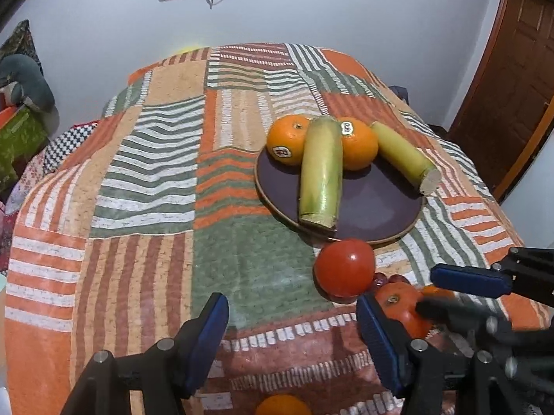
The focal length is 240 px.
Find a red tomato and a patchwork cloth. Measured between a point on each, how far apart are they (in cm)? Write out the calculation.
Red tomato: pixel (345, 264), depth ≈ 16.4 cm
Patchwork cloth: pixel (152, 218), depth ≈ 21.5 cm
Difference in the image plane ≈ 18.4 cm
Depth difference = 21.5 - 16.4 = 5.1 cm
Total distance = √(difference in the image plane² + depth difference²) = √(18.4² + 5.1²) = 19.1 cm
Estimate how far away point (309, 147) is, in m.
0.210
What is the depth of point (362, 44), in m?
1.076
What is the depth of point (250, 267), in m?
0.192
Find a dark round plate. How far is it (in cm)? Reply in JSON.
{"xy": [380, 206], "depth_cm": 24.6}
